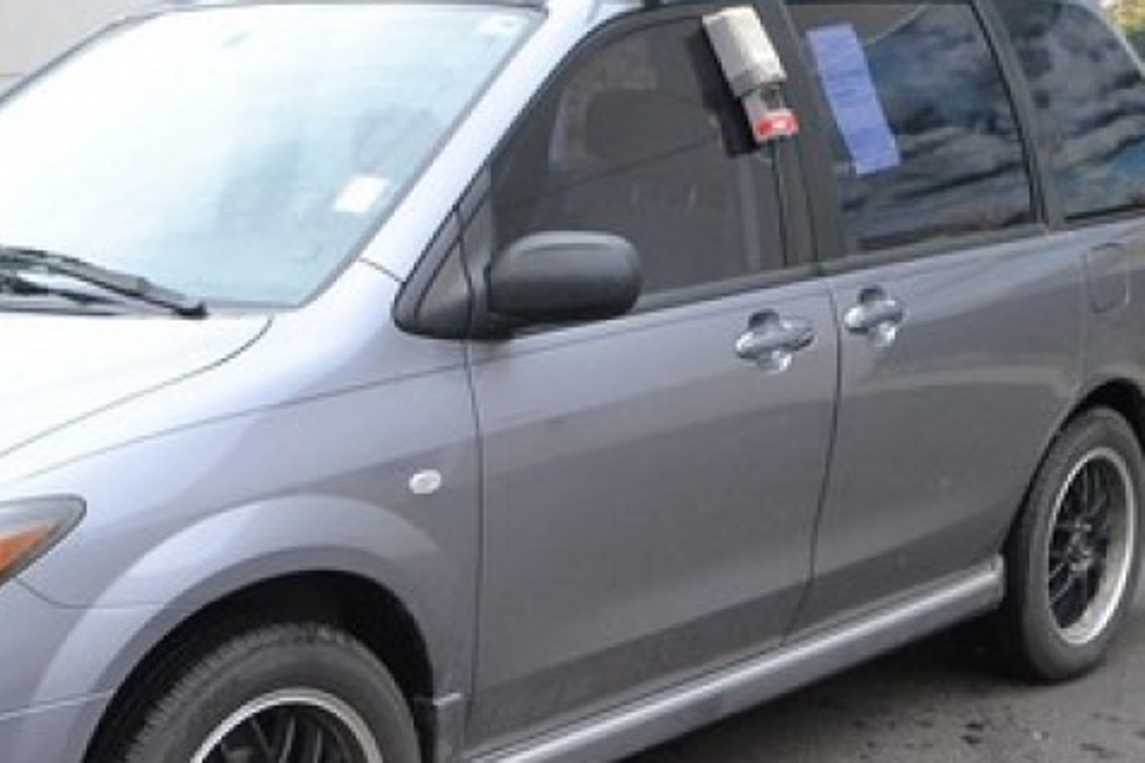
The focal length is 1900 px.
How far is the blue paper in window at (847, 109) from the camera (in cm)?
446.9
